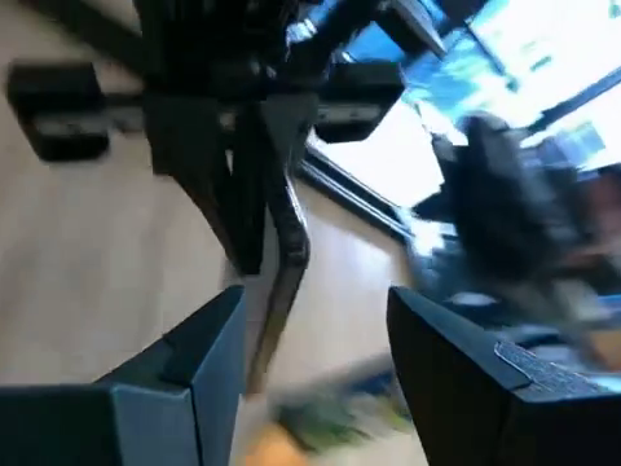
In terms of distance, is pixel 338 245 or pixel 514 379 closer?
pixel 514 379

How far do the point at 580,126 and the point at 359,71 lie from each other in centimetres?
387.5

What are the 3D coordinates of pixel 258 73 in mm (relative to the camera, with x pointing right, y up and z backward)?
(-25, 76, -198)

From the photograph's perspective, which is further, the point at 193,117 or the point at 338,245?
the point at 338,245

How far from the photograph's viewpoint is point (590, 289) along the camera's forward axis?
5.147 ft

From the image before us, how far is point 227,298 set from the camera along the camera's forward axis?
9.3 cm

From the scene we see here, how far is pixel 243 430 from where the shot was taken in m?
0.387

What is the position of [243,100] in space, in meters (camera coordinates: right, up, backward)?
(-0.032, 0.063, -0.198)

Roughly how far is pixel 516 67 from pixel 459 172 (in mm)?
2633

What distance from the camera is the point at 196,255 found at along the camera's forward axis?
0.457 meters

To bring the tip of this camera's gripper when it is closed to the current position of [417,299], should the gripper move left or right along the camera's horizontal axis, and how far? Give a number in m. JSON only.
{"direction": "right", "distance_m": 0.020}

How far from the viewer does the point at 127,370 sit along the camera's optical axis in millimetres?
60

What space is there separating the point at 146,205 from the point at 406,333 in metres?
0.410

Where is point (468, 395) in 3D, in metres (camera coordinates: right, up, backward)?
(0.026, -0.027, -0.069)

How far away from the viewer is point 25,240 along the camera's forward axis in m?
0.342

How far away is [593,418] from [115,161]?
19.01 inches

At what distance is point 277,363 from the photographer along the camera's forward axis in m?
0.453

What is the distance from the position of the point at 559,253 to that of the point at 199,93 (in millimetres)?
1298

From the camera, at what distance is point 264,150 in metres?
0.192

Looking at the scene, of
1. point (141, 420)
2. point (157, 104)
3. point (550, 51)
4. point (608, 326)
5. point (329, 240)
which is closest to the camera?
point (141, 420)

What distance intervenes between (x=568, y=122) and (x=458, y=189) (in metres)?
2.761

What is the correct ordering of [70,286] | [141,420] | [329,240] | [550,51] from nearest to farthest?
[141,420] → [70,286] → [329,240] → [550,51]

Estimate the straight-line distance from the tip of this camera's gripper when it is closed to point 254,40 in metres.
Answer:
0.143

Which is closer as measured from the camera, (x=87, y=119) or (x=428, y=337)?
(x=428, y=337)

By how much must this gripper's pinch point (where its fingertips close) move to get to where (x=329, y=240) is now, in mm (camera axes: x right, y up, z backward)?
(23, 8, -530)

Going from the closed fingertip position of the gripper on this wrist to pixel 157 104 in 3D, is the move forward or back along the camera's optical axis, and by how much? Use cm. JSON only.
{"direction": "forward", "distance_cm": 7.4}

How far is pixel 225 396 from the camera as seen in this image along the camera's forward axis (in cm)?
7.9
